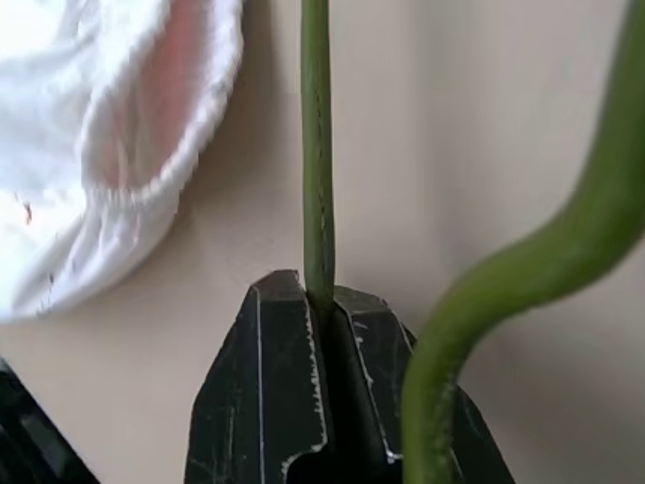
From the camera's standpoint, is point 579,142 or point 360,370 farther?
point 579,142

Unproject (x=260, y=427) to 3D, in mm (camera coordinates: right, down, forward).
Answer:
(-6, 19, 59)

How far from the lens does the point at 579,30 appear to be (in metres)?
0.096

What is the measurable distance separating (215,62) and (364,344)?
70 mm

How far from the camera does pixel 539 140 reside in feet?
0.328

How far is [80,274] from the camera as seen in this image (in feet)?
0.448

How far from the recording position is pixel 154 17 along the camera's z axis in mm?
115

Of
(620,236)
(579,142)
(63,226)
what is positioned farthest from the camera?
(63,226)

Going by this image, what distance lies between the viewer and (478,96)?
10.4cm

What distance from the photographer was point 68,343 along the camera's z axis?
180 millimetres

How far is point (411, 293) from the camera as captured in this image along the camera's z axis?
0.366 feet

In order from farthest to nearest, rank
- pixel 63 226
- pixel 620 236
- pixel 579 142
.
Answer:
pixel 63 226 > pixel 579 142 > pixel 620 236

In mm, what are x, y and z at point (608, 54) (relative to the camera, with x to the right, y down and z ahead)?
(43, -28, 95)

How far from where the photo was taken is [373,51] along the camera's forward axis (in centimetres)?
11.3

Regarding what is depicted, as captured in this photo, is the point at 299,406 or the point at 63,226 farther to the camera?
the point at 63,226

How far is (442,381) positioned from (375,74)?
0.227 ft

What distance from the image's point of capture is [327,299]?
0.088 meters

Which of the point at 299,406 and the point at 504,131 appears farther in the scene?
the point at 504,131

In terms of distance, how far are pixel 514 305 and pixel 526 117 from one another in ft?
0.167

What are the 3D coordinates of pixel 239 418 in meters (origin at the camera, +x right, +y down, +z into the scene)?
(-0.009, 0.019, 0.061)

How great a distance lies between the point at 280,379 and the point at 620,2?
0.076 meters

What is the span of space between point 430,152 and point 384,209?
0.044 ft

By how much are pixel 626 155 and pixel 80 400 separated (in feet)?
0.569
